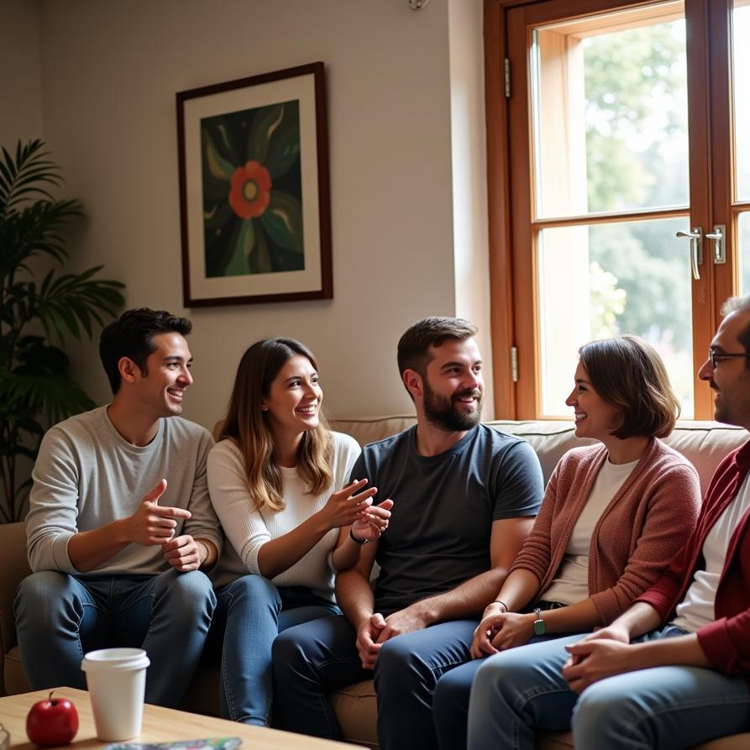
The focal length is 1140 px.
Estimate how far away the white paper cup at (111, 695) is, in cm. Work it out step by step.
Edges: (115, 648), (115, 742)
True size ~ 15.2 cm
Apparent size = 742 - 648 = 94 px
Depth = focal length * true size / apparent size = 1140 * 15.2 / 94 = 184.3 cm
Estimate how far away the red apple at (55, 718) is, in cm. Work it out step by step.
Edges: (52, 693), (52, 748)
True size ~ 8.9 cm
Apparent size = 748 - 693 = 55 px
Depth = focal length * true size / apparent size = 1140 * 8.9 / 55 = 184.5 cm
